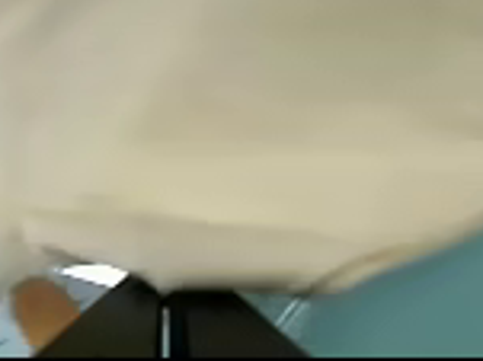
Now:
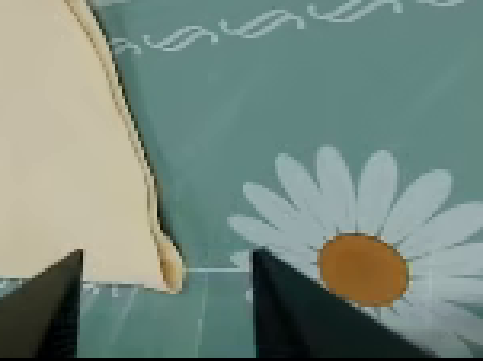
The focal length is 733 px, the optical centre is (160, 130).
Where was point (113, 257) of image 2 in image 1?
out of view
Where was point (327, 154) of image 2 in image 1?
out of view
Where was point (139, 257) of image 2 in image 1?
out of view
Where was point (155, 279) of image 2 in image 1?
out of view
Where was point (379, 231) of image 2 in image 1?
out of view
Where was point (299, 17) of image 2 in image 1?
out of view
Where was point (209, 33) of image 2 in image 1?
out of view
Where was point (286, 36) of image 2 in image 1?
out of view
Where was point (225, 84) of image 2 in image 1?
out of view
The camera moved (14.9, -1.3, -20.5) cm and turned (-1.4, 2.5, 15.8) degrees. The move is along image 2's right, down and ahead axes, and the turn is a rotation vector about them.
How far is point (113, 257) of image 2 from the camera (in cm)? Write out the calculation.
Match in image 1: out of view, so can't triangulate
Estimated depth ≈ 37.0 cm
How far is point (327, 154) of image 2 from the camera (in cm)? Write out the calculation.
Match in image 1: out of view, so can't triangulate
Estimated depth ≈ 29.2 cm
